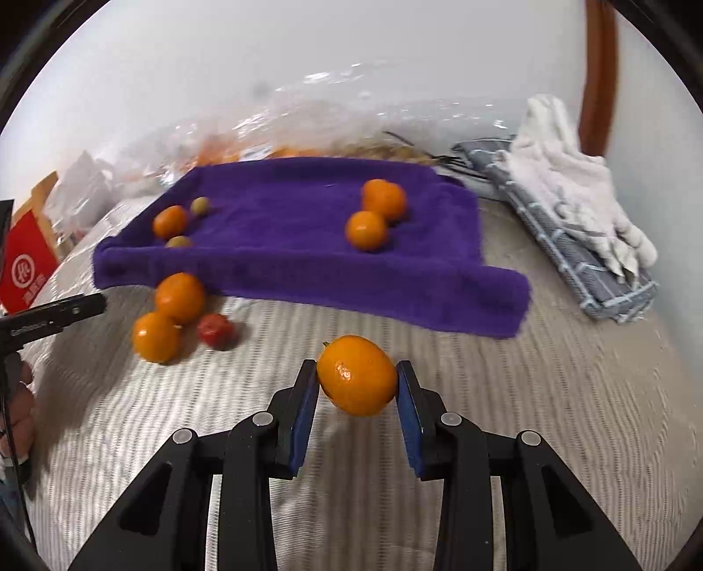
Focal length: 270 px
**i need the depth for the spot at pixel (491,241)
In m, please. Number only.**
0.251

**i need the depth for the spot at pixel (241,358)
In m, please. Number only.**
0.154

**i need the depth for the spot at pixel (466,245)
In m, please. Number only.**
0.182

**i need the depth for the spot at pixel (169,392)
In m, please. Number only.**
0.132

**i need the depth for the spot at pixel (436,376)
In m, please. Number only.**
0.149

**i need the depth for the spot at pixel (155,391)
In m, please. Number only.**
0.130

